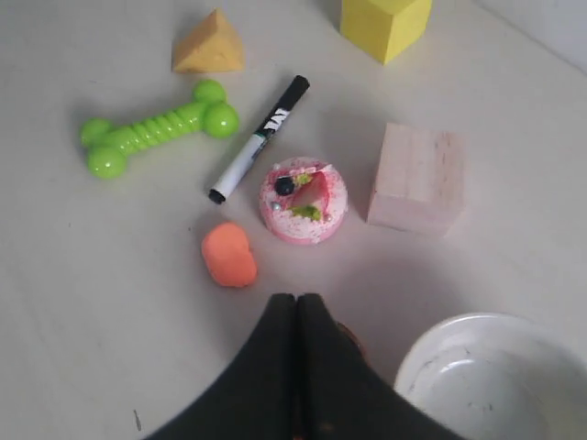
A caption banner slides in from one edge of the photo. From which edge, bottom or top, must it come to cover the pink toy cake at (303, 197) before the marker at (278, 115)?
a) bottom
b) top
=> a
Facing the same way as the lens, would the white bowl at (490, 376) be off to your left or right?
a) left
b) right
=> b
